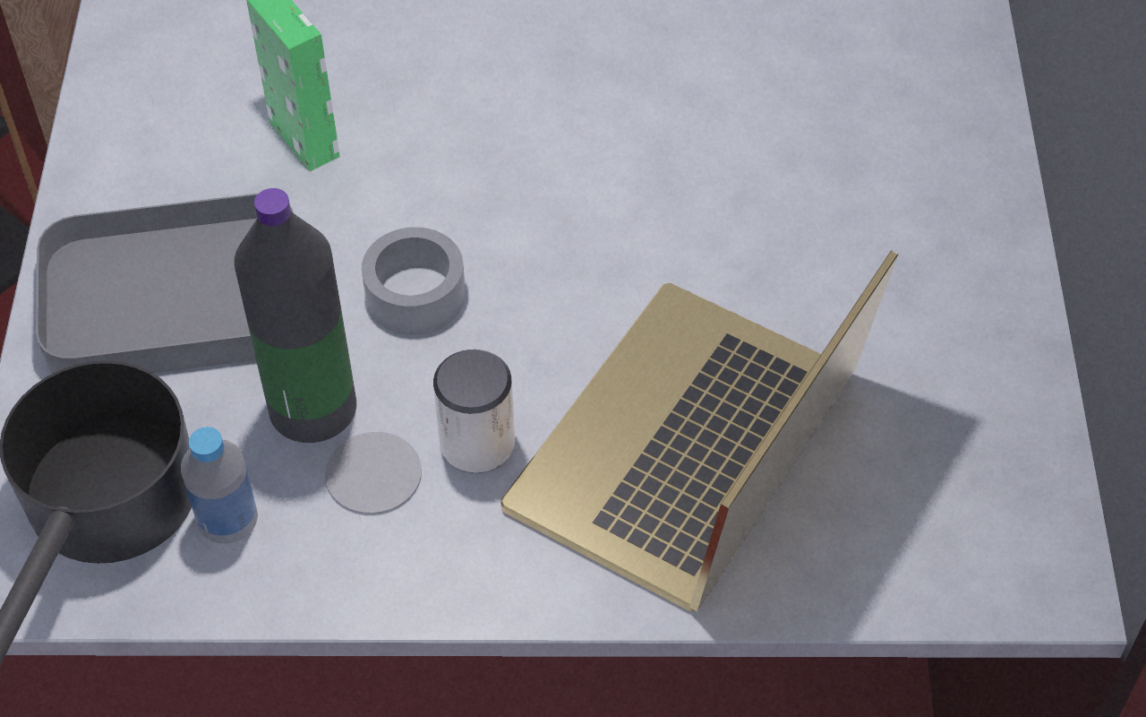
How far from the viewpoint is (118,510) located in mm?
1750

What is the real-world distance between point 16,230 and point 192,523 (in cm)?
158.2

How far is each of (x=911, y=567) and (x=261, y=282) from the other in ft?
2.16

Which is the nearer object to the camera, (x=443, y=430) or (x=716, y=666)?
(x=443, y=430)

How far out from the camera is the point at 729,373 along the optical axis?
1928 mm

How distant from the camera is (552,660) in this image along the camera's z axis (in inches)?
110.20

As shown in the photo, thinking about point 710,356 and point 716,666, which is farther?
point 716,666

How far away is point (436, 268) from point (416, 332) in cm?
8.5

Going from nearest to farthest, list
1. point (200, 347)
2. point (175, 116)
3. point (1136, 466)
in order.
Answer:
point (1136, 466) → point (200, 347) → point (175, 116)

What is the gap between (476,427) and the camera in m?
1.81

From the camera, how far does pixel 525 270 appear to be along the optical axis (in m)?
2.02

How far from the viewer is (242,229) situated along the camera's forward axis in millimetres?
2055

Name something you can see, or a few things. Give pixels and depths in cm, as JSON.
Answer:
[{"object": "box", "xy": [295, 80], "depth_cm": 199.5}, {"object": "pot", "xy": [92, 463], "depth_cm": 187.9}]

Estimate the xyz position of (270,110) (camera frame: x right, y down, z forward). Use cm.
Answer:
(-33.3, -27.3, 212.6)

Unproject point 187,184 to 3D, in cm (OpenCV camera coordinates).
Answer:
(-42.0, -19.0, 209.8)

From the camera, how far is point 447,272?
2.01 meters

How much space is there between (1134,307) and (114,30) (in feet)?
3.94

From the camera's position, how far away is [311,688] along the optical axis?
2.77m
